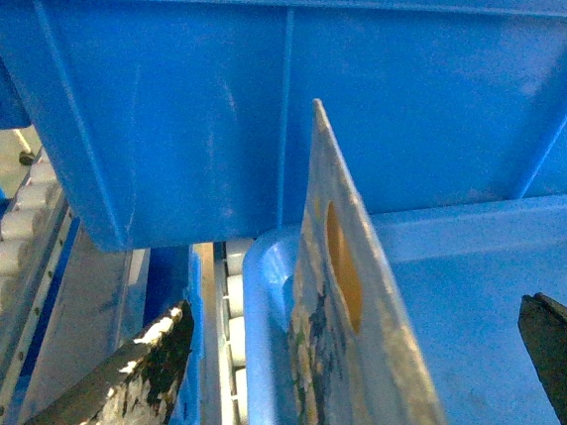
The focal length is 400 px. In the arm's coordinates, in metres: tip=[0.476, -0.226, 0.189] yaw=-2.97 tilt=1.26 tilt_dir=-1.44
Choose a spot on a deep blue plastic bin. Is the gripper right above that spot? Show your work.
Deep blue plastic bin: at (166, 88)
Where the gripper would land: (364, 314)
Error right in the image ~ -0.084 m
Error up in the image ~ 0.125 m
Image right, in the arm's axes = (cos(yaw), sin(yaw)) = (cos(-2.97), sin(-2.97)) = (-0.985, -0.171)
Image up, in the arm's axes = (-sin(yaw), cos(yaw)) = (0.171, -0.985)
Move = error right * image right + error up * image up = -0.084 * (-0.985, -0.171) + 0.125 * (0.171, -0.985) = (0.104, -0.109) m
Goal = tip + move = (0.476, -0.226) + (0.104, -0.109) = (0.580, -0.335) m
Length of the move = sqrt(0.104**2 + (-0.109)**2) = 0.151 m
Lined up (within 0.02 m)? 0.151 >= 0.02, so no
